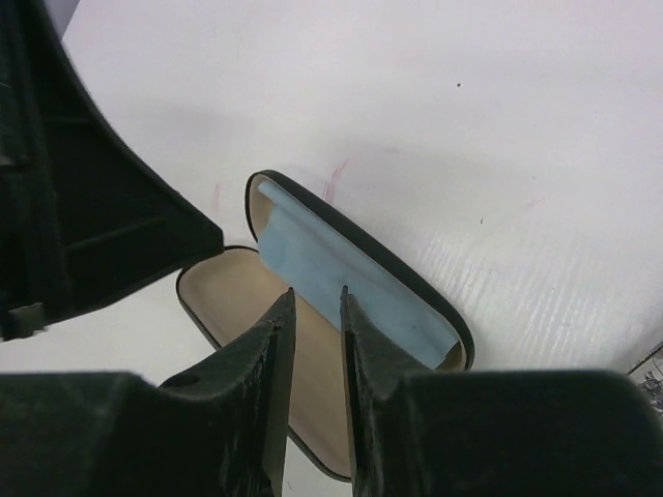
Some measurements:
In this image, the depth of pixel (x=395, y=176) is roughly 10 in.
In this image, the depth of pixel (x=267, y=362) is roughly 4 in.
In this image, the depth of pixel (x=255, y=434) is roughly 3 in.
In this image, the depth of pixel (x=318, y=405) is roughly 8 in.
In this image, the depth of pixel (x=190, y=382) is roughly 3 in.
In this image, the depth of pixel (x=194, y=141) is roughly 13 in.
